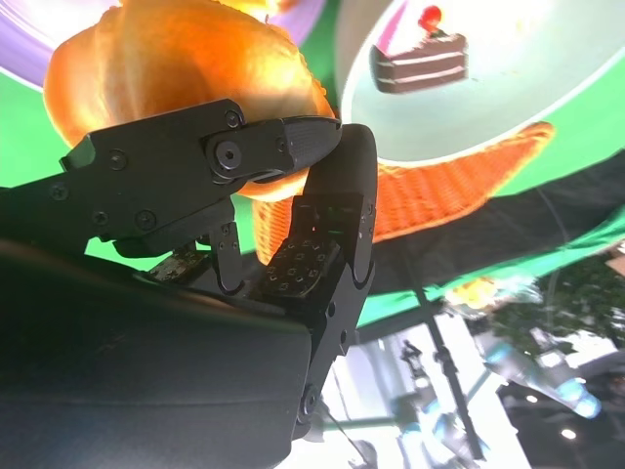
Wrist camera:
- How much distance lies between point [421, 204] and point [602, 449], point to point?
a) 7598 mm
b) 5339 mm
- b
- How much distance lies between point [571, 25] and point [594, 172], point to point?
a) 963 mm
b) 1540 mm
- a
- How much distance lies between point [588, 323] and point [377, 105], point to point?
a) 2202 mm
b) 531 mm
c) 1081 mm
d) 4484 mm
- d
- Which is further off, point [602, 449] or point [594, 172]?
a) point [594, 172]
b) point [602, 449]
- b
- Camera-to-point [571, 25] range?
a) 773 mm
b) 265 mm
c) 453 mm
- b
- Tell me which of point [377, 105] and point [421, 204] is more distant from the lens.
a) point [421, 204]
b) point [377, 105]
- a
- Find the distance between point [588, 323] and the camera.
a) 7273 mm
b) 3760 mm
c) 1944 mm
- b
